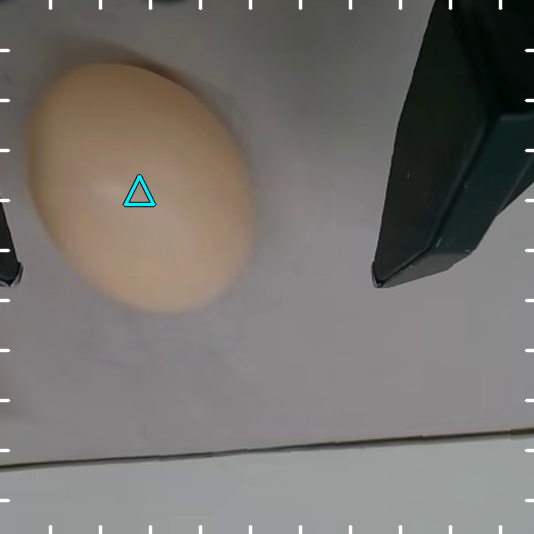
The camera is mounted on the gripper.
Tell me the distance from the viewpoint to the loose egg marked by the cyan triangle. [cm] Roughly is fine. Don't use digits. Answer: Nine centimetres
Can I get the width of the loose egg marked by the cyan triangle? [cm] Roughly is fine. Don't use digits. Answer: Four centimetres
